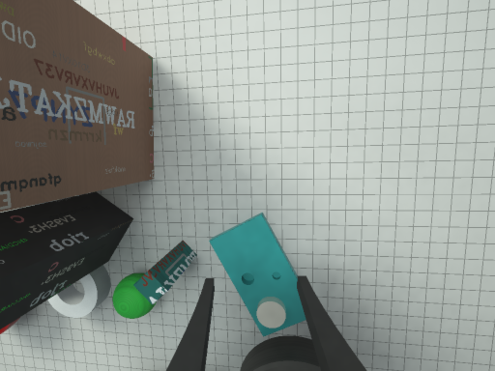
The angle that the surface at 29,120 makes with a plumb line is 0 degrees.
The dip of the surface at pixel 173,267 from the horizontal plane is 90 degrees.
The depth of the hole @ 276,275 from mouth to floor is 0.4 cm.
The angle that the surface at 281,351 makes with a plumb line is 3 degrees.
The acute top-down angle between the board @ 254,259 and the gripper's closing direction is 62 degrees.
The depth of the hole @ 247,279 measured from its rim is 0.8 cm.
